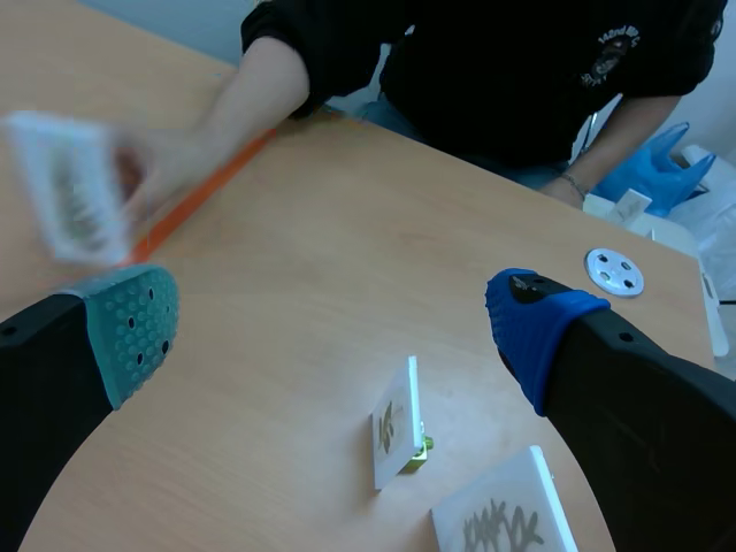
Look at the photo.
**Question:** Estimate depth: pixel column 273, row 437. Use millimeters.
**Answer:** 353 millimeters

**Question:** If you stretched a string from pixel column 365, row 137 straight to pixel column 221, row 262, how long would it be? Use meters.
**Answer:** 0.294 meters

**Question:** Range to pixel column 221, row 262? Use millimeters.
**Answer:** 445 millimeters

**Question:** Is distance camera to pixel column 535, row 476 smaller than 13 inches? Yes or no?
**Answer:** yes

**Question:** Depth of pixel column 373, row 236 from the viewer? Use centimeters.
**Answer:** 51.4 centimeters

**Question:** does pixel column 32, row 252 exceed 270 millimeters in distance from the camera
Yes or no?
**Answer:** yes

